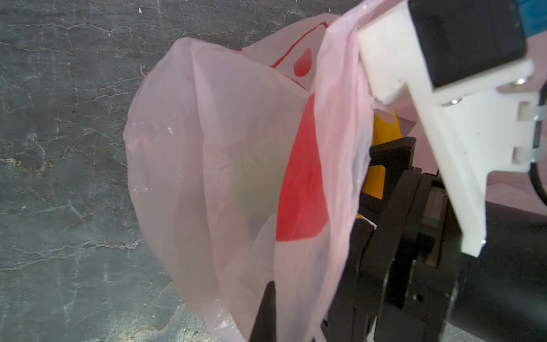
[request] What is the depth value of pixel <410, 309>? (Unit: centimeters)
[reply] ~8.8 cm
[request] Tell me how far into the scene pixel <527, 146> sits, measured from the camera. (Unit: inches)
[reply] ~3.2 in
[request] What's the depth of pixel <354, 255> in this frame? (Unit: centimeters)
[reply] ~8.6 cm
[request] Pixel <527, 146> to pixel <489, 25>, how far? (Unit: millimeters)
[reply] ~45 mm
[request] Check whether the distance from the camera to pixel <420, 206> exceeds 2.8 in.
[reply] Yes
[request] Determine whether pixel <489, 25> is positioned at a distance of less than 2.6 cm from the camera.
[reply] No
